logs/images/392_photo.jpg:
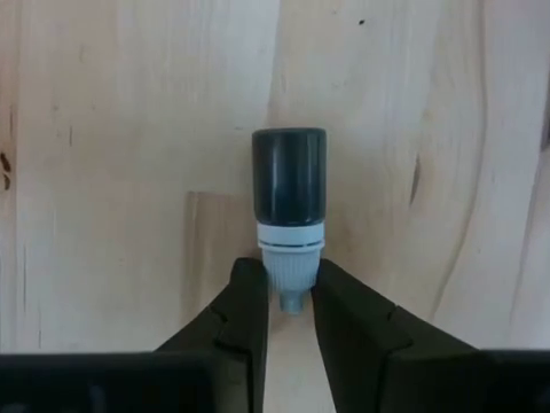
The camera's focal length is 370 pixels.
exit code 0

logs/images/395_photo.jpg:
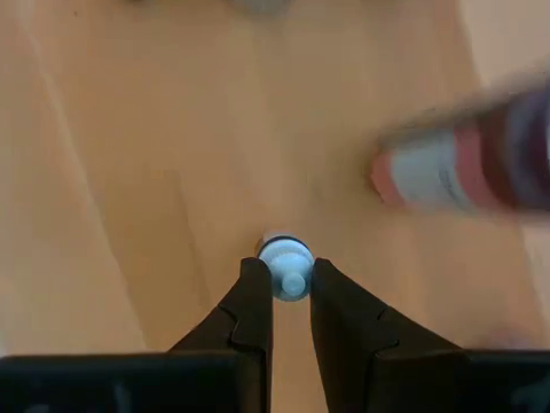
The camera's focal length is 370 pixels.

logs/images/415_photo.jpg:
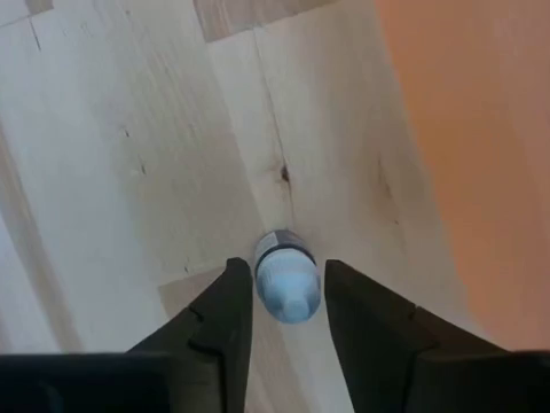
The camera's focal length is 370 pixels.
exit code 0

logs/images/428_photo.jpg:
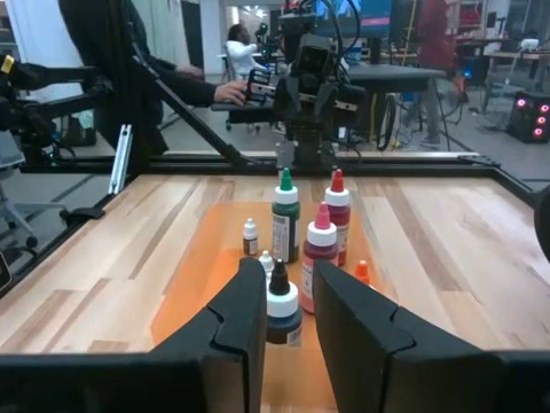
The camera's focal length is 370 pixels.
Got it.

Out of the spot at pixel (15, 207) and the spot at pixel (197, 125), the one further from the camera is the spot at pixel (15, 207).
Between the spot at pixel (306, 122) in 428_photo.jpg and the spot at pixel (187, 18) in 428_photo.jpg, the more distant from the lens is the spot at pixel (187, 18) in 428_photo.jpg.
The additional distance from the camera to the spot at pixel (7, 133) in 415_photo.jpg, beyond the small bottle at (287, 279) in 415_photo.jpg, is 2.3 centimetres.
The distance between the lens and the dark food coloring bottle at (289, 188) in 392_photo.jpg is 8.9 centimetres.
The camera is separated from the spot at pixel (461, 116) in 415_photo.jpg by 12.9 centimetres.
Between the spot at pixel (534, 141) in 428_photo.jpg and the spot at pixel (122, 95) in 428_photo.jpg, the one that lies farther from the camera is the spot at pixel (534, 141) in 428_photo.jpg.
